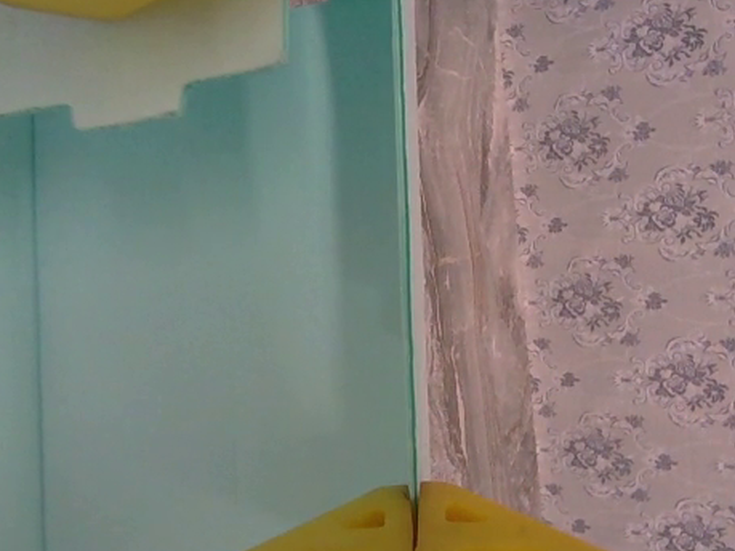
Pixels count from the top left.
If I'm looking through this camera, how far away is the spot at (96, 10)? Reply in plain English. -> 0.081m or so.
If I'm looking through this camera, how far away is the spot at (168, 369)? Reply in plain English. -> 0.144m or so.
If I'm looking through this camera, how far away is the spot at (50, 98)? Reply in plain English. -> 0.103m or so.
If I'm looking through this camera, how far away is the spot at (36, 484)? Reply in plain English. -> 0.154m or so.
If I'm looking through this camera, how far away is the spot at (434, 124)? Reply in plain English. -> 0.334m or so.
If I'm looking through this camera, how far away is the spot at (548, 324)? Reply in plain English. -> 0.462m or so.
